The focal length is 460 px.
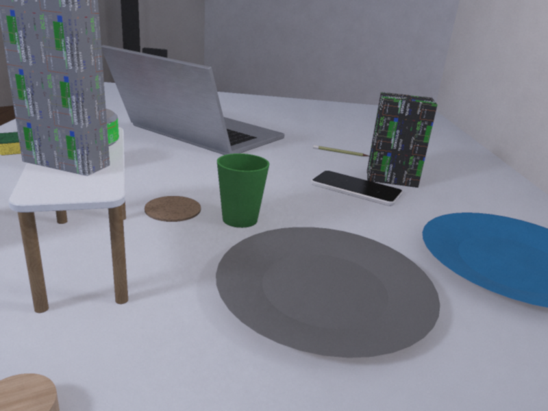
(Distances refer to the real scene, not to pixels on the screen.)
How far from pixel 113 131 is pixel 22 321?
0.236 m

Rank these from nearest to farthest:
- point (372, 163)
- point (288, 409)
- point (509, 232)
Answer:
1. point (288, 409)
2. point (509, 232)
3. point (372, 163)

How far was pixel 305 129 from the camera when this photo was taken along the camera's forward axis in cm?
120.7

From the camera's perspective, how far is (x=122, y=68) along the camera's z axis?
0.986m

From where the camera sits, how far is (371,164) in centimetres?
88.3

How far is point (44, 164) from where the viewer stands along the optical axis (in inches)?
19.08

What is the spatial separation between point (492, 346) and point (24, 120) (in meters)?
0.542

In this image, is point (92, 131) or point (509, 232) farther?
point (509, 232)

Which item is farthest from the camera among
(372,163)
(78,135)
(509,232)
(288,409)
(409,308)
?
(372,163)

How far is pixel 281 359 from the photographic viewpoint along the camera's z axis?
44.2 centimetres

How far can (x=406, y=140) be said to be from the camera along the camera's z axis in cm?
85.4

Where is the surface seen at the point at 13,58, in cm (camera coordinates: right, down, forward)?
(-25.4, -14.3, 44.6)

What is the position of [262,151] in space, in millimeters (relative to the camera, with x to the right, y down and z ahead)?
(-26, -119, 1012)

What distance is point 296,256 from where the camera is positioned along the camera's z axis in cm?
61.0

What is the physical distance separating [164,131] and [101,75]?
597mm

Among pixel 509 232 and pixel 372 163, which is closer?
pixel 509 232

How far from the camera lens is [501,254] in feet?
2.172

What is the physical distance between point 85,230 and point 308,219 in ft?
1.076

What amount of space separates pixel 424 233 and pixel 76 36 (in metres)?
0.512

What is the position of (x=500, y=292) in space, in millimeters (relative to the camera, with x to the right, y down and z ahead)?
(271, 104, 548)

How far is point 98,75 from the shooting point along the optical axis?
0.457m

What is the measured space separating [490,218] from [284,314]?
43.0cm

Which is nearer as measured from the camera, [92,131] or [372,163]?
[92,131]
